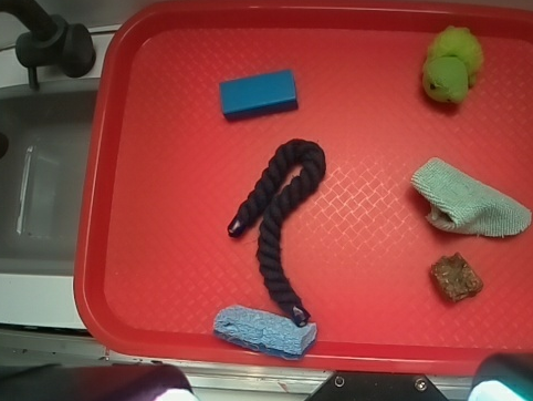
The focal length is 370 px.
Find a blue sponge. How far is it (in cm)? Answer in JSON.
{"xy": [263, 330], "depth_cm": 26.4}
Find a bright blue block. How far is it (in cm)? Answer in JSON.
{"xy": [259, 93], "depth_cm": 28.9}
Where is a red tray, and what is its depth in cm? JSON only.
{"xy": [340, 10], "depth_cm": 29.1}
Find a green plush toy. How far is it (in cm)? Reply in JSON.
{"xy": [450, 62], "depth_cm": 27.2}
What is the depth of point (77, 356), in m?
0.29
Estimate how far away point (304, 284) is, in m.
0.28
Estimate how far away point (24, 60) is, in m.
0.28
